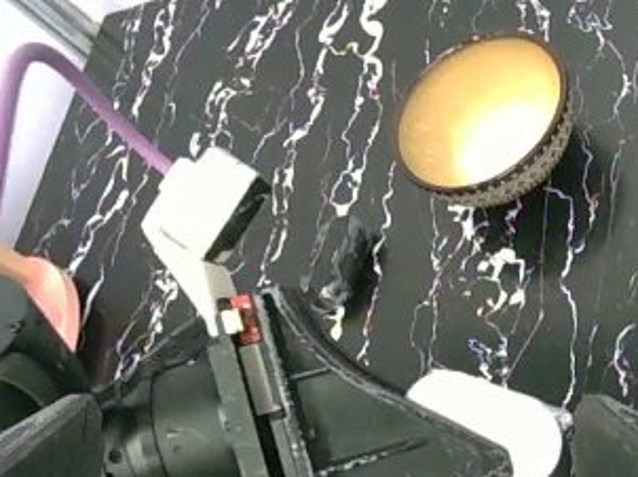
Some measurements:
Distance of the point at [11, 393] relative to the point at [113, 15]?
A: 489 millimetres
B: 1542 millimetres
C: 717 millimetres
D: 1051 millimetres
C: 717 millimetres
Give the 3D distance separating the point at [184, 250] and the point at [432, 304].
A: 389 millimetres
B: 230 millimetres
B: 230 millimetres
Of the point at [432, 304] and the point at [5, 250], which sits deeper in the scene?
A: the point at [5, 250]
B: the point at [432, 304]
A: the point at [5, 250]
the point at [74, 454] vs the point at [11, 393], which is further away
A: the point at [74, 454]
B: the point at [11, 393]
B: the point at [11, 393]
